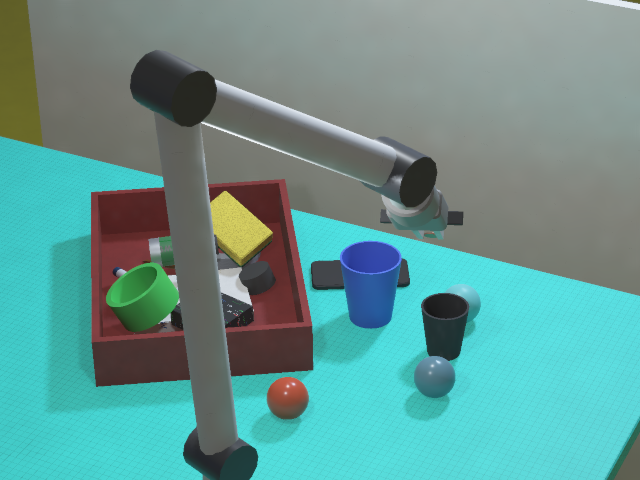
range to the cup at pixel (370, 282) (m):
2.51
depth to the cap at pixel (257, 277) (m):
2.60
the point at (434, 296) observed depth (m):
2.50
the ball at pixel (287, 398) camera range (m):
2.35
